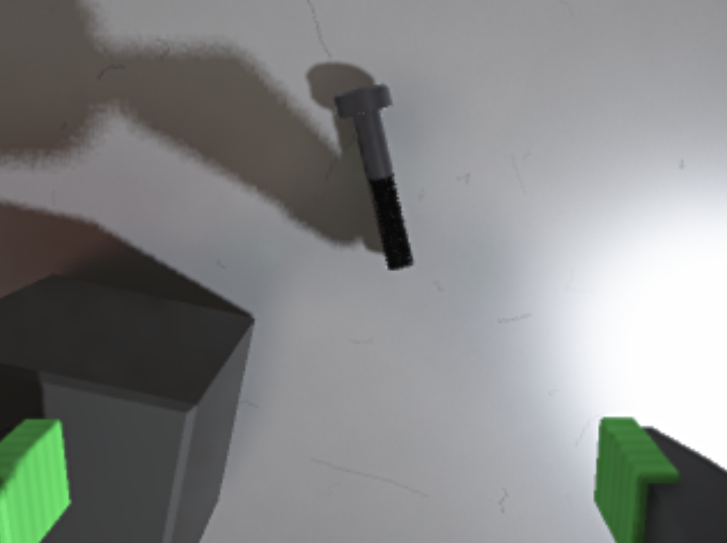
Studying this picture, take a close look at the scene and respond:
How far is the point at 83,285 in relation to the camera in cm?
17.9

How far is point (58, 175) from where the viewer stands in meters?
0.177

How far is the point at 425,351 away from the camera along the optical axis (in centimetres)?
18.6

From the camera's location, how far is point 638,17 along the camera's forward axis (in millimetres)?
161

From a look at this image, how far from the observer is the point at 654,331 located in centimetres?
18.2

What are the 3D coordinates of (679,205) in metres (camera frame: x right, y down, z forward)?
(0.090, -0.019, 0.173)

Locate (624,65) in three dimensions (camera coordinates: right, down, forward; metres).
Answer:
(0.071, -0.056, 0.164)

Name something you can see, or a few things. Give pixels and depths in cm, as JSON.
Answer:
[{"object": "cube", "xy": [115, 438], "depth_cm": 13.0}, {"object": "bolt", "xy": [377, 168], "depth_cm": 16.2}]

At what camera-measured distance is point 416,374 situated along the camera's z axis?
18.7cm

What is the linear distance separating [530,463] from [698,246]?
0.267ft

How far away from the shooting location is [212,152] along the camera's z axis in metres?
0.174

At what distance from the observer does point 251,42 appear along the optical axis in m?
0.167
